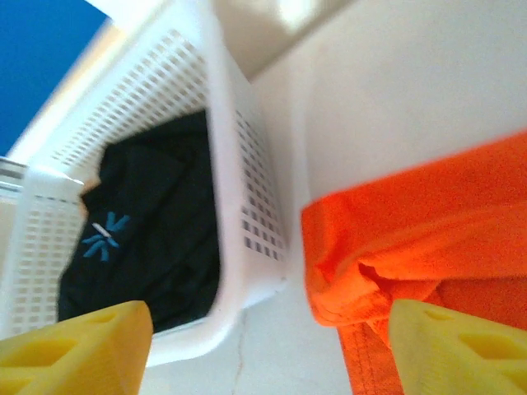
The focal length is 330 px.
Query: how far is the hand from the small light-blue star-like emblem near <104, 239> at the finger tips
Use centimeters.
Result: 26.7cm
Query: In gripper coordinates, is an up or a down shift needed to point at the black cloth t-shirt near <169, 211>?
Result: down
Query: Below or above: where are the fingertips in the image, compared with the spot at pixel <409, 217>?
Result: below
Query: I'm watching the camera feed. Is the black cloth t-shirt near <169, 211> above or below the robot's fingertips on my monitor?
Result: above
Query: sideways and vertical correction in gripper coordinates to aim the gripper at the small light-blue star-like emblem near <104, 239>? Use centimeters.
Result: left: 15.7cm and down: 9.9cm
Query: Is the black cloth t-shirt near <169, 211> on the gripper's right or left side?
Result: left
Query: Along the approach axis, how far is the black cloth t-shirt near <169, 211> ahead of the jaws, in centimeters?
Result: 18.5cm
